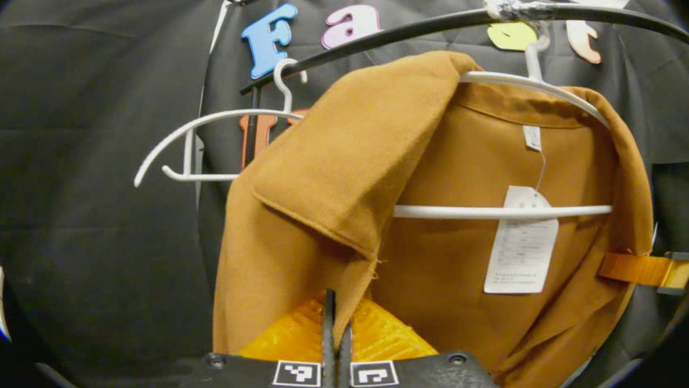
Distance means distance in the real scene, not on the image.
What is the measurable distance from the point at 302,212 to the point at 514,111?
0.513 ft

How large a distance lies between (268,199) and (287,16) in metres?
1.005

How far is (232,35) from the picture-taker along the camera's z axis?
78.3 centimetres

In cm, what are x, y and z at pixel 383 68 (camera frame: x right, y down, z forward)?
(2.2, -7.8, 12.9)

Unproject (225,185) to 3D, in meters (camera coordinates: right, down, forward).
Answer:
(-0.390, -0.028, 0.797)

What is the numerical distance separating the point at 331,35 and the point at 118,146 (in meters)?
0.787

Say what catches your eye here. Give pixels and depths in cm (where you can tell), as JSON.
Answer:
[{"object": "white hanger", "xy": [504, 211]}, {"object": "black rail", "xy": [438, 22], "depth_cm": 16.2}, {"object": "brown jacket", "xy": [323, 172], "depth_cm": 11.2}]

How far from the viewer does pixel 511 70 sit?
576mm

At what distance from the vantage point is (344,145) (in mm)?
115

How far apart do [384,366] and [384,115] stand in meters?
0.118

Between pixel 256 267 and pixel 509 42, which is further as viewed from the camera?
pixel 509 42

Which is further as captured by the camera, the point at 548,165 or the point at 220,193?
the point at 220,193

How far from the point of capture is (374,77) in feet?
0.420

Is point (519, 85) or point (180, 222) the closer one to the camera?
point (519, 85)

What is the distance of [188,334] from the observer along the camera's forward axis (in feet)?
2.358

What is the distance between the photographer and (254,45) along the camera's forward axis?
31.12 inches

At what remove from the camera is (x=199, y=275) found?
794 millimetres

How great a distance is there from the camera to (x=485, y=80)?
0.420ft
